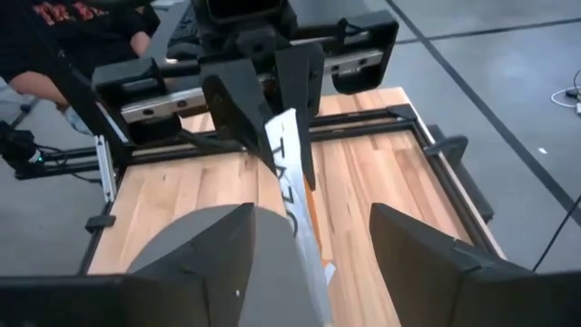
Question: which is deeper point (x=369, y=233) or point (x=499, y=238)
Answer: Point (x=499, y=238)

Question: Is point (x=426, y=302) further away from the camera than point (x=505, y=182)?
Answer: No

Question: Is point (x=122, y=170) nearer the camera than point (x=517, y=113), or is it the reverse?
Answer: Point (x=122, y=170)

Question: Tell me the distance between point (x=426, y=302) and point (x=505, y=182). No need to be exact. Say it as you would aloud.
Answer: One hundred eighty-nine centimetres

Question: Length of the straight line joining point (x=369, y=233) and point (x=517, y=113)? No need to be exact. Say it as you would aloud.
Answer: One hundred ninety-nine centimetres

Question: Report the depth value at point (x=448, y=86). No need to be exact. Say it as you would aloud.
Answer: Two hundred eighteen centimetres

